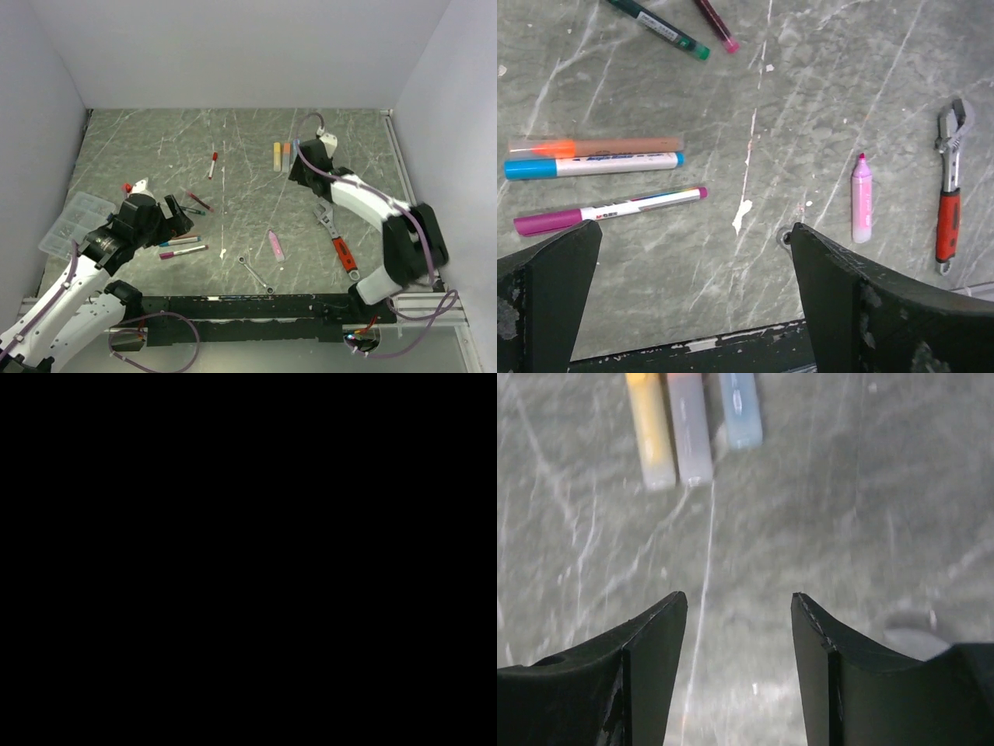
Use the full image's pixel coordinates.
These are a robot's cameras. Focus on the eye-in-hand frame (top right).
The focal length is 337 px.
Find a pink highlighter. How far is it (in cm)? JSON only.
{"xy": [862, 200], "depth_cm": 36.9}
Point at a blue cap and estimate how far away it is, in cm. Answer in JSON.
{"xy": [529, 169], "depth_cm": 21.3}
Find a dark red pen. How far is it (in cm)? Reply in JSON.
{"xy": [715, 23], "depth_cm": 25.7}
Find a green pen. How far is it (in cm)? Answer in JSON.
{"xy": [659, 27], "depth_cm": 23.7}
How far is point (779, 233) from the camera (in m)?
0.335
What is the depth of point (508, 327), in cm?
8.2
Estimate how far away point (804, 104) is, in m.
0.321
